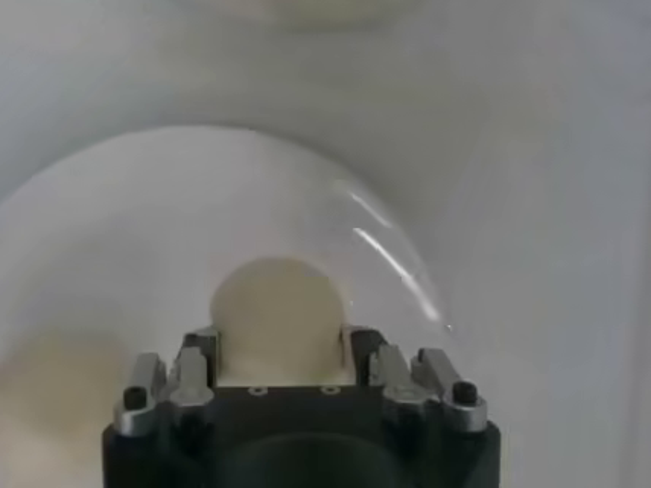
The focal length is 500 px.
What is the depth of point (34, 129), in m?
0.272
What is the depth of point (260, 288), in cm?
21.7
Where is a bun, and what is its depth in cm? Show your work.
Position in the image: (279, 303)
Edge pixels: (218, 332), (343, 316)
Size in the image = √((343 − 218)² + (332 − 316)²) = 126 px
True size ≈ 5.4 cm
Depth = focal length × true size ÷ size in the image = 500 × 5.4 ÷ 126 = 21.4 cm
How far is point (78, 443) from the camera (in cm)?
27.8
